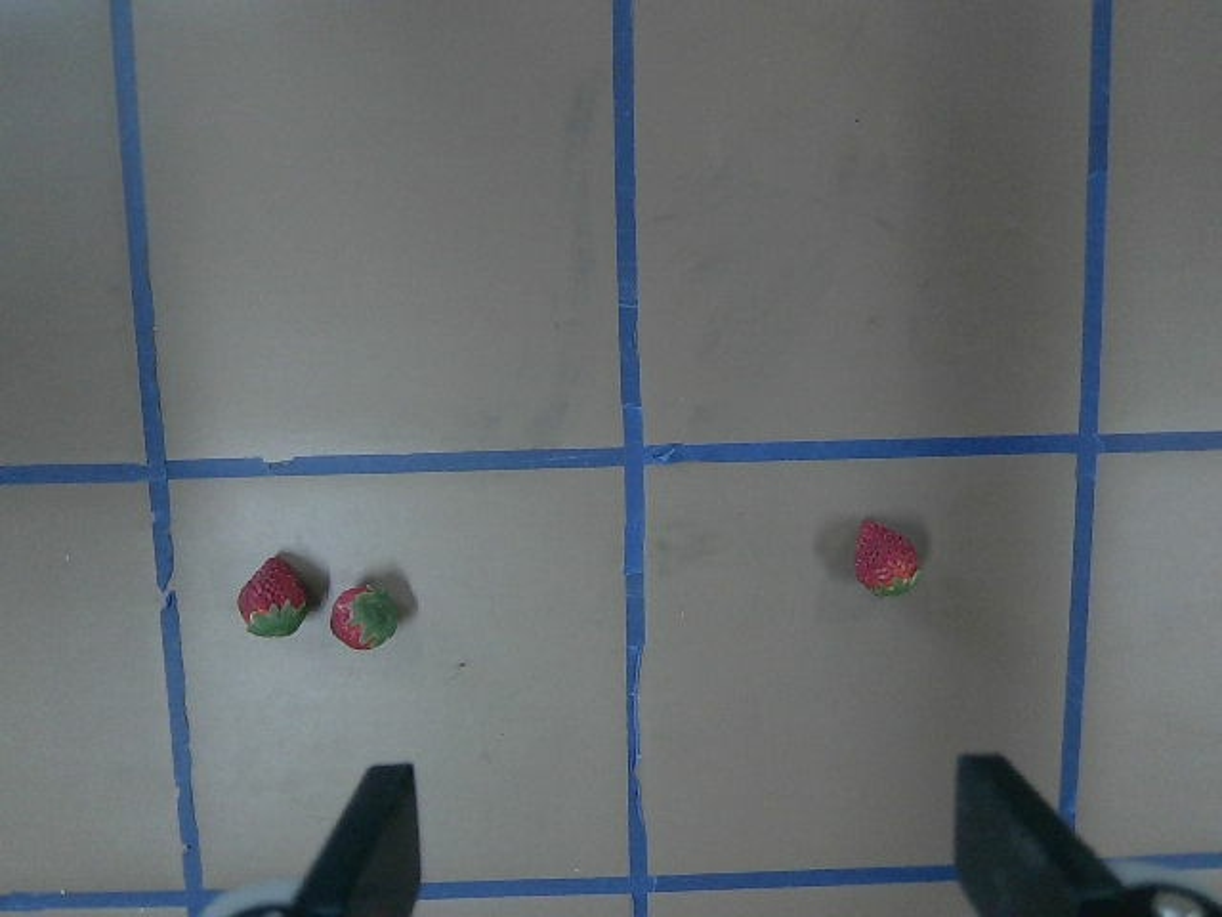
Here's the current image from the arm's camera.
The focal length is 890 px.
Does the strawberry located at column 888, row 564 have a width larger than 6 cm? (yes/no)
no
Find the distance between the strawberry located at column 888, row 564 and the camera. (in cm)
roughly 43.8 cm
